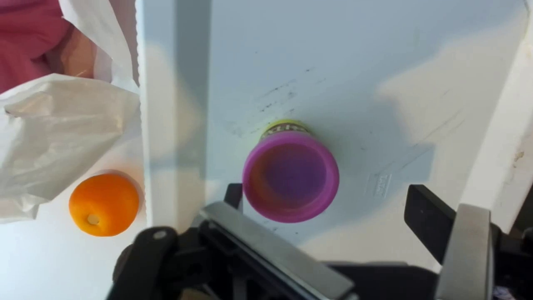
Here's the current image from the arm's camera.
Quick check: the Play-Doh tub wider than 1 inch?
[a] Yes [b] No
a
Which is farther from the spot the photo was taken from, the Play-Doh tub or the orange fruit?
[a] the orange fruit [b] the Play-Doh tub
a
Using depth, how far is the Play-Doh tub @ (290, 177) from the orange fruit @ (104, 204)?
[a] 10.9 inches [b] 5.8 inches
a
